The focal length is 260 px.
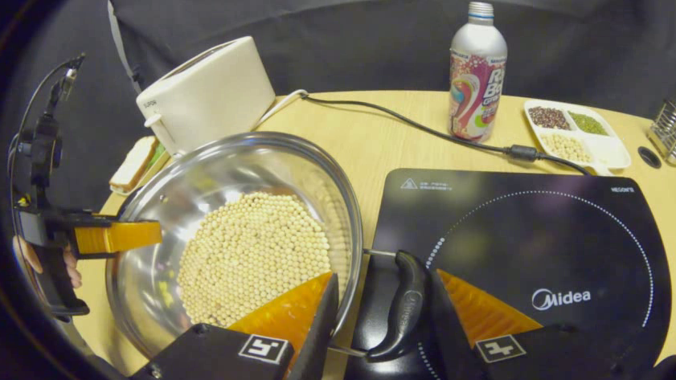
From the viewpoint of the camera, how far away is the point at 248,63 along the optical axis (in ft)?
1.322

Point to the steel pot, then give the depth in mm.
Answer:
[242,236], 249 mm

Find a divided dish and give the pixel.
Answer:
(575, 136)

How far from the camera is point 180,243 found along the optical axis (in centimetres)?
25.9

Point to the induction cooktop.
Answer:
(547,244)

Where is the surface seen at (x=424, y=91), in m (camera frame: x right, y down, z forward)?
(0.155, -0.205, 0.427)

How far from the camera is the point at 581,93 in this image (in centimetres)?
36.1

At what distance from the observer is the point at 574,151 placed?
0.755 ft

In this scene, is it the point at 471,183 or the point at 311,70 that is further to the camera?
the point at 311,70

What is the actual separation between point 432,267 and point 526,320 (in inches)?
3.57

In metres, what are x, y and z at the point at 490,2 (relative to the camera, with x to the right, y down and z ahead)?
(0.274, -0.414, 0.306)

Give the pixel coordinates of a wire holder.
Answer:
[675, 130]

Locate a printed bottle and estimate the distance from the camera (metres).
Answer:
(477,79), 0.234 metres

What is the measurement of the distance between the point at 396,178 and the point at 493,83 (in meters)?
0.173

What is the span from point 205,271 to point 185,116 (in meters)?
0.264

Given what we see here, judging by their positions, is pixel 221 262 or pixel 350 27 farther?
pixel 350 27

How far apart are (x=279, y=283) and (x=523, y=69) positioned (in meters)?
0.613

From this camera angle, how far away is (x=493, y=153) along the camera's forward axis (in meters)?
0.286

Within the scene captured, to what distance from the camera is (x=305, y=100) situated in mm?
495

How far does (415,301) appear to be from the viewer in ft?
0.385

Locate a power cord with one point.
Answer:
(419,128)

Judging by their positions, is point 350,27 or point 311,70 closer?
point 350,27

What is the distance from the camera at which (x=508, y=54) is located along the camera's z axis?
0.381 m
